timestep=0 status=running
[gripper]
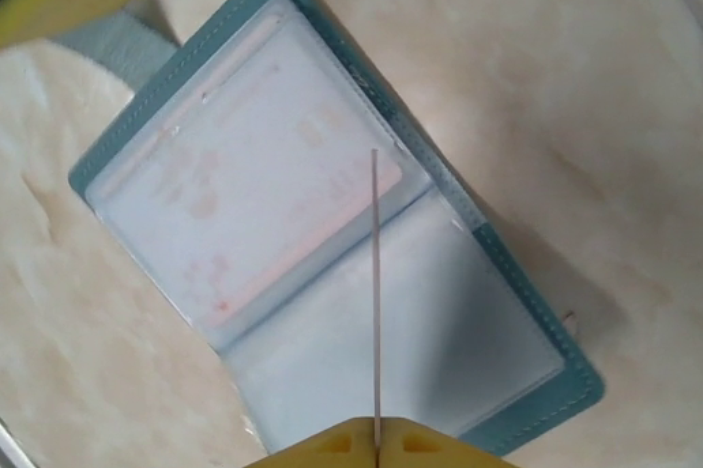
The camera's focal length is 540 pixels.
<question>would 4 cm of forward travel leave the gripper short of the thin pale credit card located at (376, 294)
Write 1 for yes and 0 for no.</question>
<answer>1</answer>
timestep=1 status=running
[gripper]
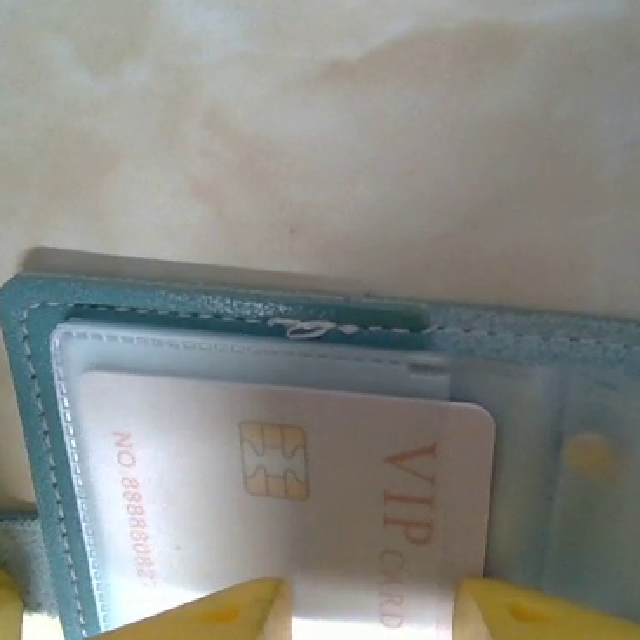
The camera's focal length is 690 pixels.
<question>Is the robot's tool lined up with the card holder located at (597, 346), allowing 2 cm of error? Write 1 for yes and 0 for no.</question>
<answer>0</answer>
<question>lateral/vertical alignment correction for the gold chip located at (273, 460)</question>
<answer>Left: 1 cm and up: 2 cm</answer>
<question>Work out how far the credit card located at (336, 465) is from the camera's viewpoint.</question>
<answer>9 cm</answer>
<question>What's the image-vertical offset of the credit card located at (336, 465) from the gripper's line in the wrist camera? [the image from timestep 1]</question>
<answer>Up: 2 cm</answer>
